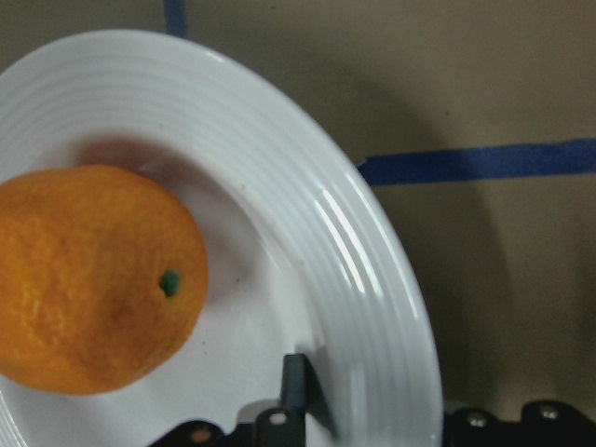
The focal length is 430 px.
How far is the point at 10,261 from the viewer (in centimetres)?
10.6

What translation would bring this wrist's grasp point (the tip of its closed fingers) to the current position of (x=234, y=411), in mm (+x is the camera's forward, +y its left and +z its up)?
(6, 38, -14)

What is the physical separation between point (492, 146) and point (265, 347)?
101 mm

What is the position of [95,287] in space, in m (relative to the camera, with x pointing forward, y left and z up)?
(0.111, 0.054, -0.017)

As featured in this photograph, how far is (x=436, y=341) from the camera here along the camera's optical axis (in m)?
0.141

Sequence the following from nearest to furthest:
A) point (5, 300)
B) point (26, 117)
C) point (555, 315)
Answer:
point (5, 300) < point (555, 315) < point (26, 117)

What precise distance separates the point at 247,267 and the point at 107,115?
69 mm

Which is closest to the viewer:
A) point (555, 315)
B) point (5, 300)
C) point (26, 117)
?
point (5, 300)

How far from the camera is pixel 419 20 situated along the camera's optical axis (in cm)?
13.1

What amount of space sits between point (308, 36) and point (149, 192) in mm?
73

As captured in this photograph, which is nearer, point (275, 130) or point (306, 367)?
point (275, 130)

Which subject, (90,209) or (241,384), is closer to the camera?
(90,209)

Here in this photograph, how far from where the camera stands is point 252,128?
120 millimetres

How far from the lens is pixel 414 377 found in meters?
0.112

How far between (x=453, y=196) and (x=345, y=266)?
0.044 meters

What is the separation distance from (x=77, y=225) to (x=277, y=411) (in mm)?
71

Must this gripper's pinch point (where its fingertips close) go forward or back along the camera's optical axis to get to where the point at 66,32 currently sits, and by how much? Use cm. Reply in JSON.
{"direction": "forward", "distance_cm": 2.3}

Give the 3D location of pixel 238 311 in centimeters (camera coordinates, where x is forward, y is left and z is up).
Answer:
(15.8, 2.4, -3.3)

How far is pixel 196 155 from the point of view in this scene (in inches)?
5.16

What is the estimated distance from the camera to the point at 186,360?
0.171 meters

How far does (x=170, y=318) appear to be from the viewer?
127mm

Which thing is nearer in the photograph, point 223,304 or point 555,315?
point 555,315

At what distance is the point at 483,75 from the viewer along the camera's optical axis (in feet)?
0.415

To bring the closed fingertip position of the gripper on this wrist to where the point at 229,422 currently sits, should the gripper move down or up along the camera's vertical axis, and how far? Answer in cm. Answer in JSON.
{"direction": "down", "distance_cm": 1.9}

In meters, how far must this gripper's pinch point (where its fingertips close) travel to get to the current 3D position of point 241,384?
0.034

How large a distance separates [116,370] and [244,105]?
8.1cm

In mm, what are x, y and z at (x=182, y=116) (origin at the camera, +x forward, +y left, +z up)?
(129, 36, 31)
